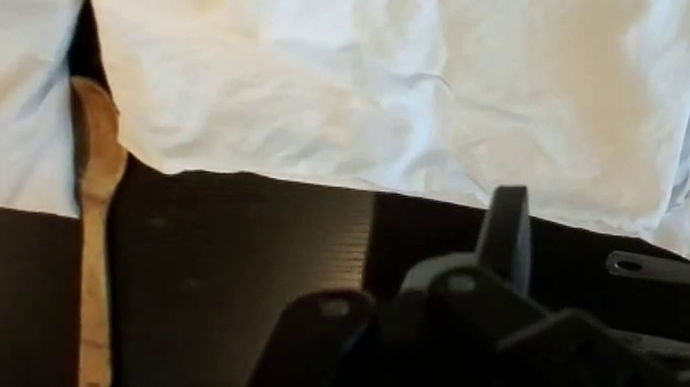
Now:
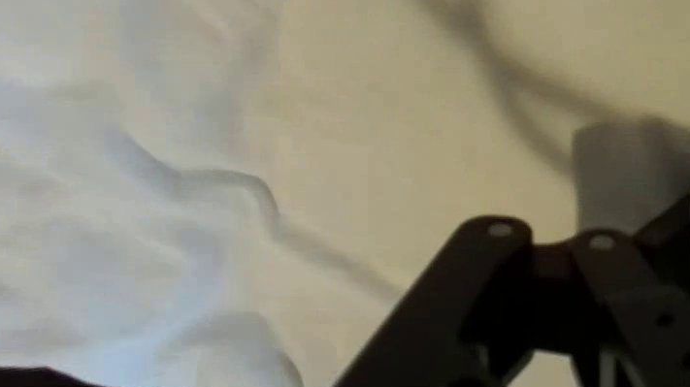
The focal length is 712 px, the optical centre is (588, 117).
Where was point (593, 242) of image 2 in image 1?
on the gripper
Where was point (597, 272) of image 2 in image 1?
on the gripper
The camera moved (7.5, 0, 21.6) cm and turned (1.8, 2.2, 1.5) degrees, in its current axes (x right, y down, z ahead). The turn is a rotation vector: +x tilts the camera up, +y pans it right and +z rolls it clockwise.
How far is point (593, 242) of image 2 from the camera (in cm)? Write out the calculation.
Match in image 1: it moves with the camera, so can't triangulate
Depth by eye ≈ 12.7 cm
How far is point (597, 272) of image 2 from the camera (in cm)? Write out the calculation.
Match in image 1: it moves with the camera, so can't triangulate
Depth by eye ≈ 11.8 cm
